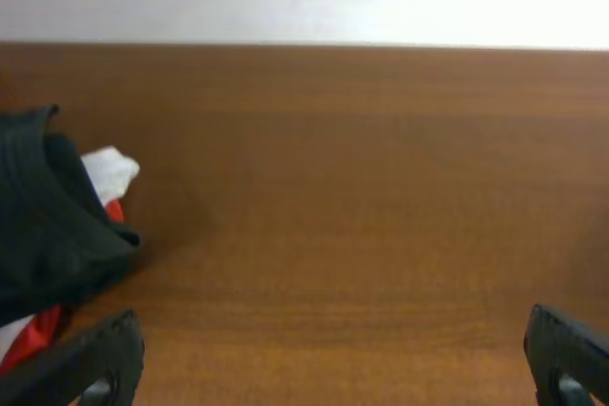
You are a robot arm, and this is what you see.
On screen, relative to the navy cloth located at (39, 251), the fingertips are lower.
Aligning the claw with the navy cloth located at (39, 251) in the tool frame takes 7.8 inches to the left and 3.2 inches down.
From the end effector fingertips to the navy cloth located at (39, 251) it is 10.2 inches.
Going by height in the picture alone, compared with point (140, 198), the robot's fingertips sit lower.
